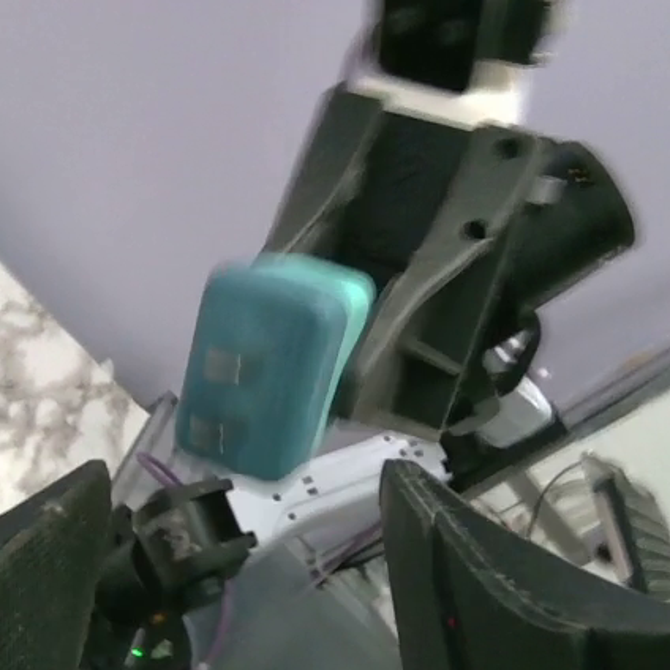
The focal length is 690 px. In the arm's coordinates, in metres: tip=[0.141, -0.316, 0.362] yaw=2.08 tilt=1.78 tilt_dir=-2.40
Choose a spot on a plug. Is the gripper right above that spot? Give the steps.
Plug: at (267, 367)
Going straight down, the gripper lands: left of the image
Error right in the image ≈ -0.018 m (as if seen from straight overhead; perspective puts the point's pixel right of the landing spot)
Error up in the image ≈ -0.005 m
Image right, in the arm's axes = (cos(yaw), sin(yaw)) = (cos(2.08), sin(2.08)) = (-0.487, 0.873)
Image up, in the arm's axes = (-sin(yaw), cos(yaw)) = (-0.873, -0.487)
Move = error right · image right + error up · image up = -0.018 · (-0.487, 0.873) + (-0.005) · (-0.873, -0.487) = (0.013, -0.013) m
Target = tip + move = (0.141, -0.316) + (0.013, -0.013) = (0.154, -0.329) m
Length of the move = √(0.013² + (-0.013)²) = 0.018 m
Lined up (within 0.02 m)? 0.018 < 0.02, so yes
